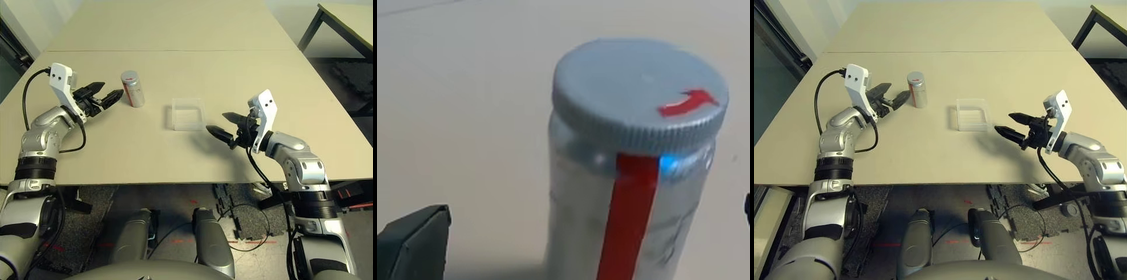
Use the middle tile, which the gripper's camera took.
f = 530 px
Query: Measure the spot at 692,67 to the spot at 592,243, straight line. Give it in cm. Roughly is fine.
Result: 6 cm
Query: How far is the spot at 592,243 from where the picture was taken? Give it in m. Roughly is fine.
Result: Looks like 0.16 m.
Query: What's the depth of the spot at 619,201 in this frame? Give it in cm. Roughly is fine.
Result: Somewhere near 15 cm.
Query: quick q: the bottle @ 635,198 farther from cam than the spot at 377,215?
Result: No
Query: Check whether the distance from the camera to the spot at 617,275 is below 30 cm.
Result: Yes
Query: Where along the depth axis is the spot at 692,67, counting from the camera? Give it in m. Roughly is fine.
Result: Maybe 0.16 m.
